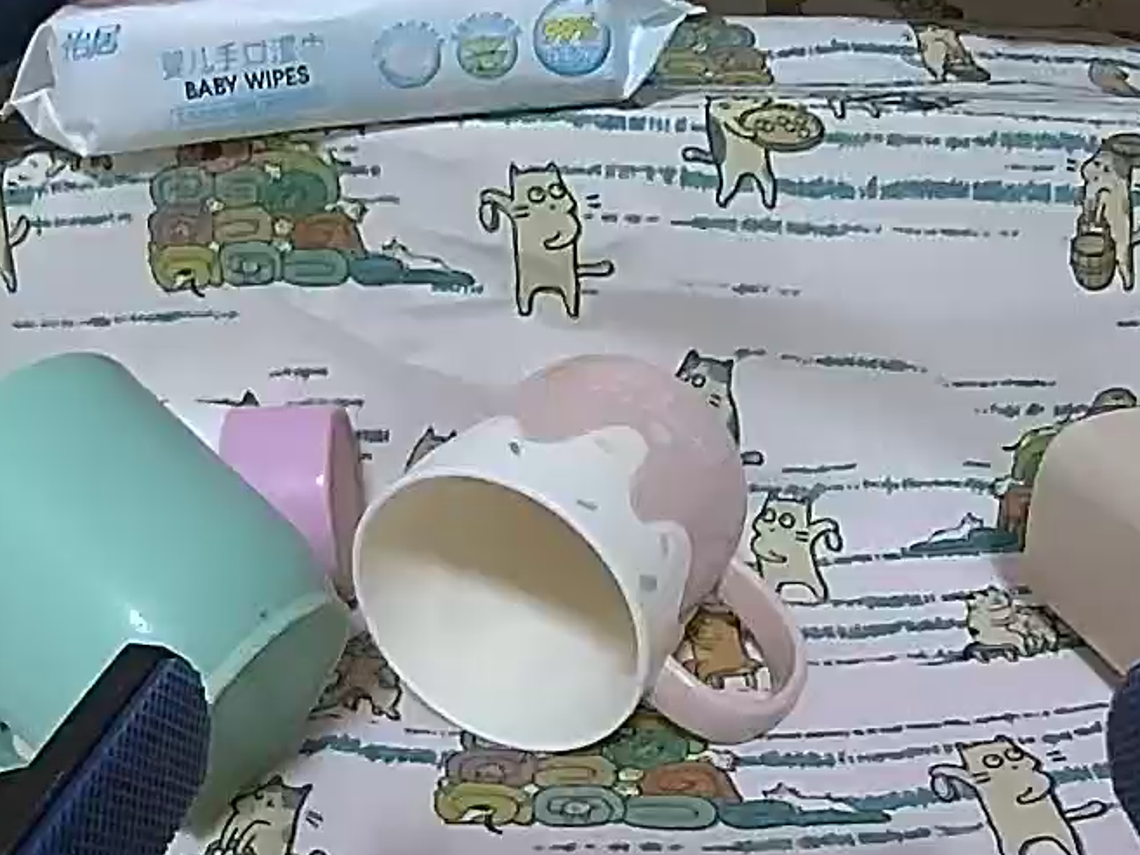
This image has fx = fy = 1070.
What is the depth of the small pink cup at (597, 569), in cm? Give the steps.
True span ≈ 10.5 cm
Edge pixels: (377, 645), (742, 520)
Span in pixels = √((742 − 377)² + (645 − 520)²) = 386 px
Distance from the camera = focal length × true span ÷ span in pixels = 1070 × 10.5 ÷ 386 = 29.1 cm
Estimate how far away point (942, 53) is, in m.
0.421
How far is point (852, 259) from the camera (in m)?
0.345
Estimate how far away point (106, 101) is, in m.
0.295
